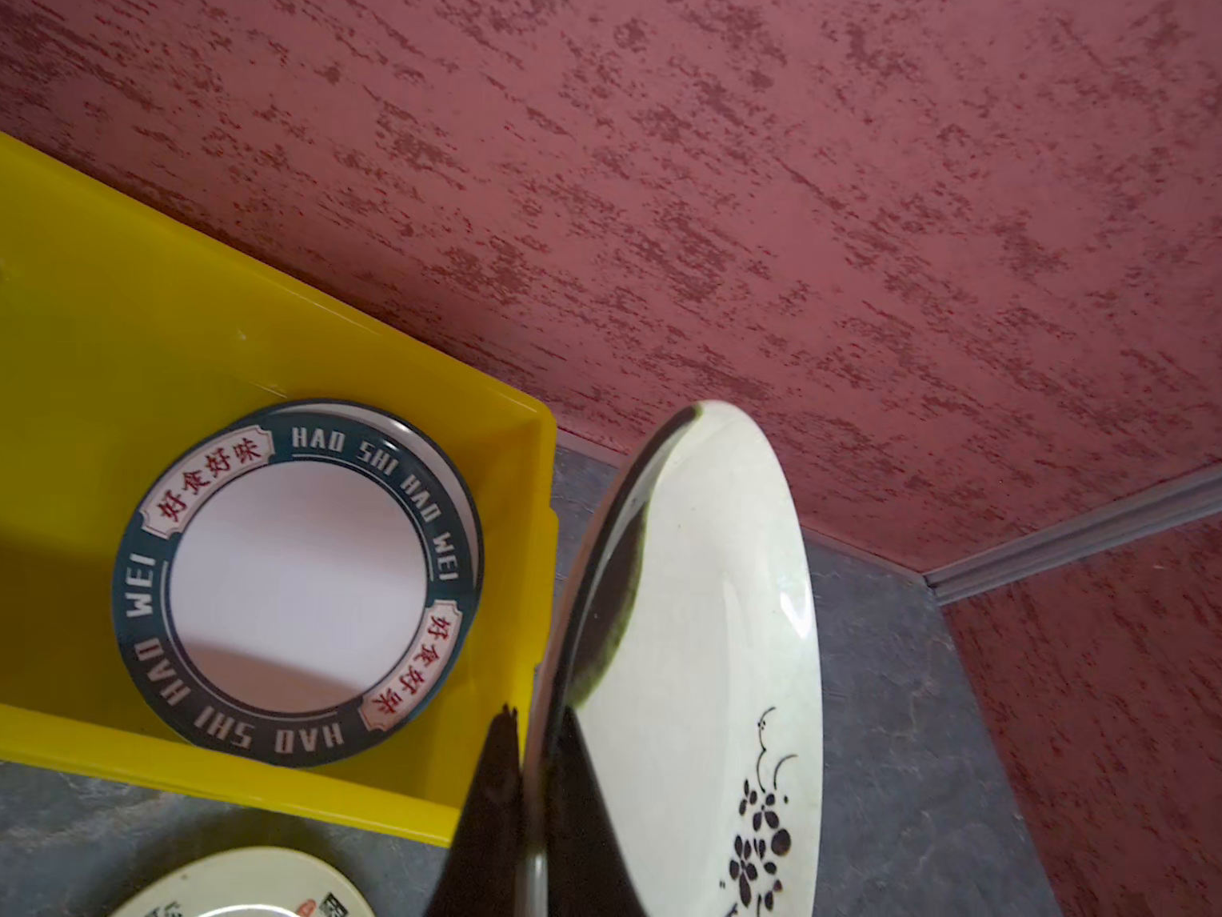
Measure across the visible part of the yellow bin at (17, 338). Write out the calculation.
True size ≈ 25.2 cm
Edges: (86, 773), (192, 230)
Apparent size = √((192 − 86)² + (773 − 230)²) = 553 px
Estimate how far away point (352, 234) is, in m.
0.392
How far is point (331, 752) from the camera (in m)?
0.259
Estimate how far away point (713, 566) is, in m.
0.168
